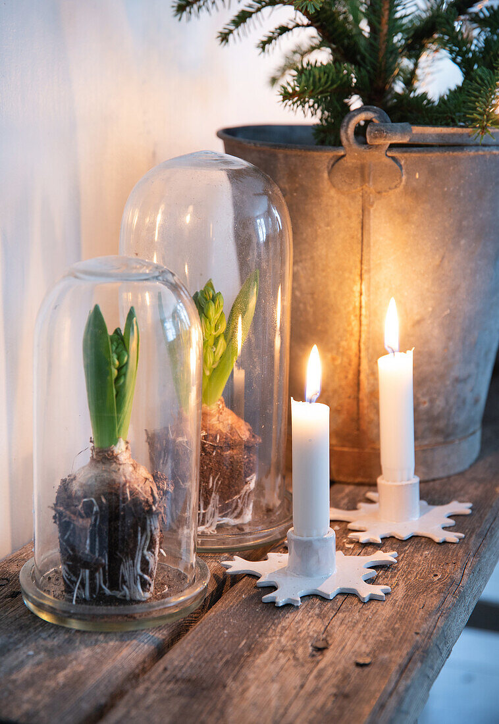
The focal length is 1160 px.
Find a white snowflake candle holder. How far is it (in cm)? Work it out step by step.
Position in the image: (315, 571)
Endpoints: (222, 564), (394, 563)
Size in the image = √((394 − 222)² + (564 − 563)²) = 172 px
Real size ≈ 10.6 cm
Distance = focal length × real size ÷ size in the image = 1160 × 10.6 ÷ 172 = 71.5 cm
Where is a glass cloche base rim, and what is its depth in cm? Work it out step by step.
Position in the image: (113, 613)
Endpoints: (27, 607), (201, 602)
Size in the image = √((201 − 27)² + (607 − 602)²) = 174 px
Real size ≈ 10.0 cm
Distance = focal length × real size ÷ size in the image = 1160 × 10.0 ÷ 174 = 66.7 cm
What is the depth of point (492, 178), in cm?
84.8
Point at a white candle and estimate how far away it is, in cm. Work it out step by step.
Position in the image: (310, 458)
Endpoints: (310, 536), (315, 345)
Size in the image = √((315 − 310)² + (536 − 345)²) = 191 px
Real size ≈ 11.6 cm
Distance = focal length × real size ÷ size in the image = 1160 × 11.6 ÷ 191 = 70.5 cm
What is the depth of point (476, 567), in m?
0.74
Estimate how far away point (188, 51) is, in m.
0.93
